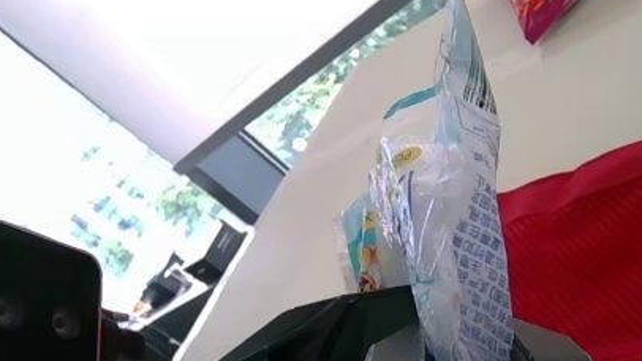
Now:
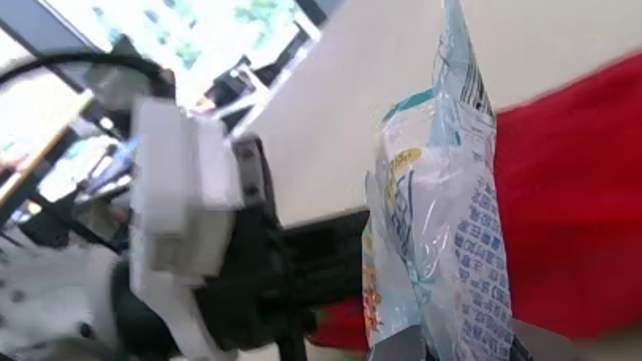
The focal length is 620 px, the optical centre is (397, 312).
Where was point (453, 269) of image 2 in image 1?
moved
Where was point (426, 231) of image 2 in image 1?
moved
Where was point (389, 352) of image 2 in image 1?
on the gripper
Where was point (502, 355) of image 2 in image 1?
on the gripper
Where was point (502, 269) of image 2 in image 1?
on the gripper
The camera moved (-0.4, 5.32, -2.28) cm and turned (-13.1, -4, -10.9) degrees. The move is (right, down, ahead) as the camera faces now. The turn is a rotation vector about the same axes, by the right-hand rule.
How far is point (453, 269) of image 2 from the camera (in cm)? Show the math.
In image 1: it moved, so can't triangulate
Depth by eye ≈ 8.0 cm
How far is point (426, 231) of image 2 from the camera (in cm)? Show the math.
In image 1: it moved, so can't triangulate
Depth by eye ≈ 8.2 cm
